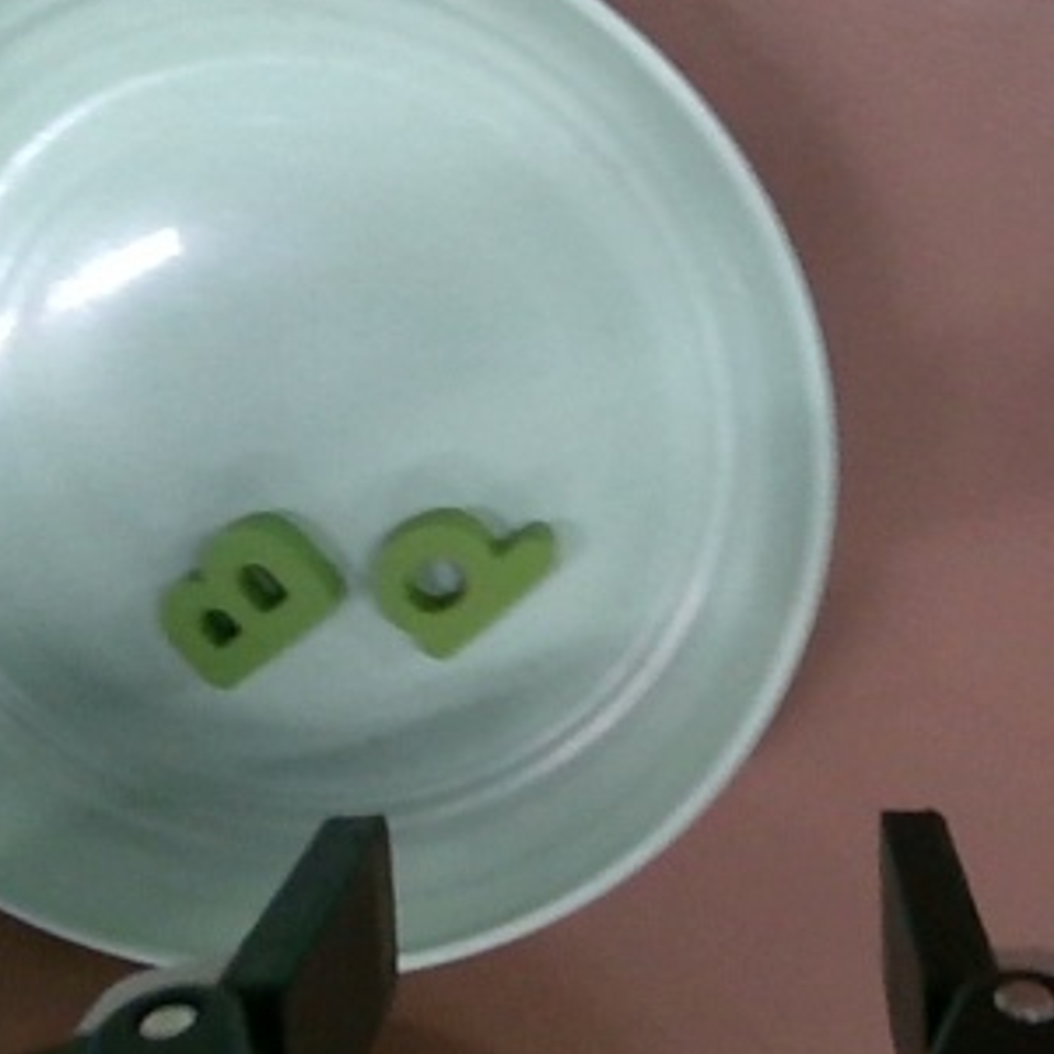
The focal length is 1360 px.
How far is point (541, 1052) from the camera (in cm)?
29.0
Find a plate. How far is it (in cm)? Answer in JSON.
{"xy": [208, 278], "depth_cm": 24.6}
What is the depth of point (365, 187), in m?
0.243
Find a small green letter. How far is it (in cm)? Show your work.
Pixel: (449, 576)
Endpoints: (420, 516), (502, 612)
Span in the image = sqrt((502 - 420)^2 + (612 - 516)^2) = 126 px
Actual span ≈ 2.3 cm
Depth = focal length * actual span / span in the image = 1360 * 2.3 / 126 = 24.8 cm
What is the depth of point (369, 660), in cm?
26.3
